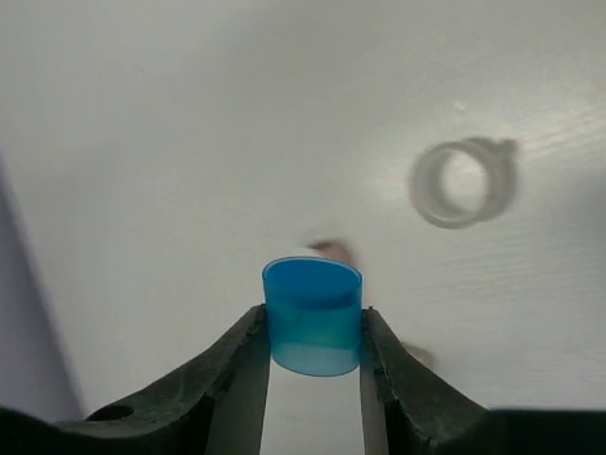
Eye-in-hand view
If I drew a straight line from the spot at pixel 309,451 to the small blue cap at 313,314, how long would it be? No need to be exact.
325 mm
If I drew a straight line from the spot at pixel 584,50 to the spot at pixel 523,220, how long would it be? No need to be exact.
89 mm
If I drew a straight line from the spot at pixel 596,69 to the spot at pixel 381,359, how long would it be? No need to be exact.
212 mm
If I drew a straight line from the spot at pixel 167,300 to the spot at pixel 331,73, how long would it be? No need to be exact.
275 mm
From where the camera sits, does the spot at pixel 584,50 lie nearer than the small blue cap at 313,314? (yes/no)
no
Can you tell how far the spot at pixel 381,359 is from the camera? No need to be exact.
101 mm
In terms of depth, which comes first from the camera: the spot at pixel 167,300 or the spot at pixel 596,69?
the spot at pixel 596,69
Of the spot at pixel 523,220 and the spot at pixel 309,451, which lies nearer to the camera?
the spot at pixel 523,220
